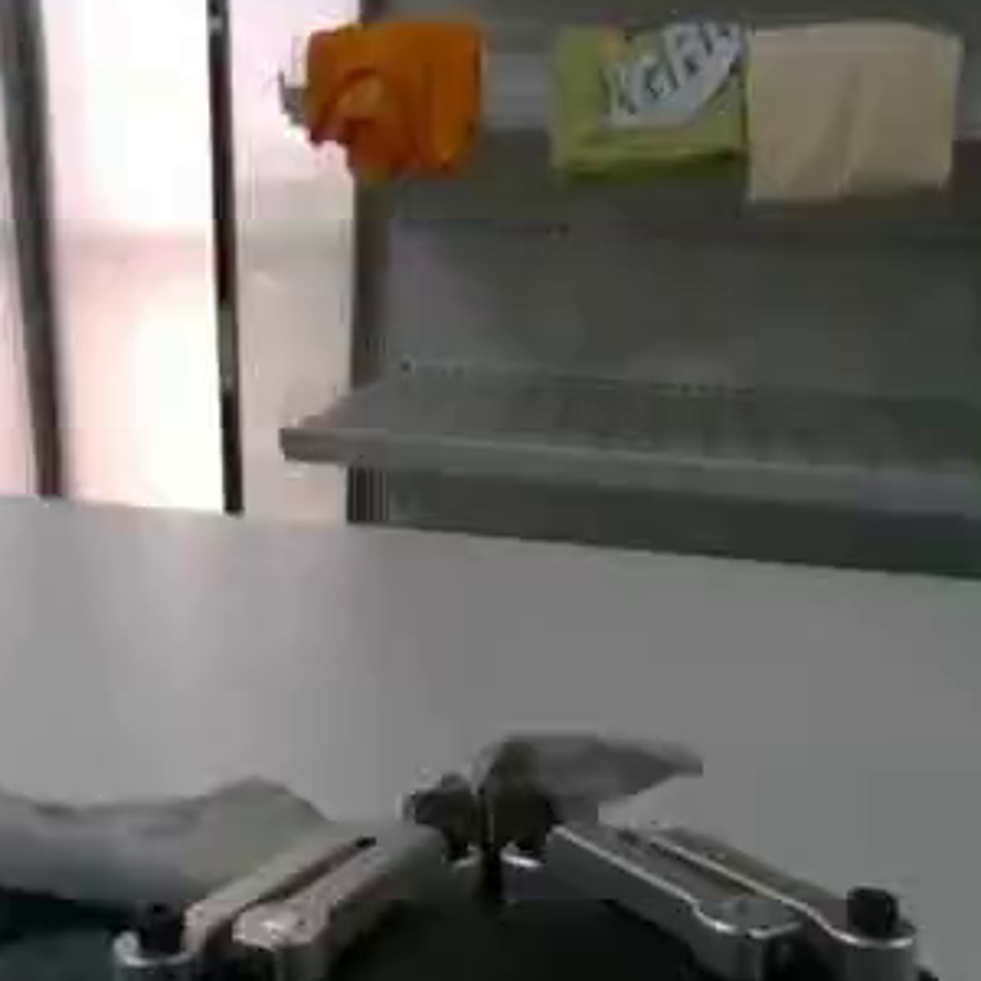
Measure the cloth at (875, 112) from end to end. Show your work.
Actual span ≈ 19.1 cm
Opposite edges: (747, 112), (956, 112)
Span in pixels = 956 − 747 = 209 px
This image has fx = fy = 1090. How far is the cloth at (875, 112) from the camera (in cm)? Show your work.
Depth = focal length × actual span ÷ span in pixels = 1090 × 19.1 ÷ 209 = 99.6 cm
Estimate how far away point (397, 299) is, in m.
1.538
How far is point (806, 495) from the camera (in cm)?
112.9
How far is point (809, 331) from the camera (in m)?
1.428
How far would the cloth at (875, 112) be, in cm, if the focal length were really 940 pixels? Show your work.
Depth = focal length × actual span ÷ span in pixels = 940 × 19.1 ÷ 209 = 85.9 cm
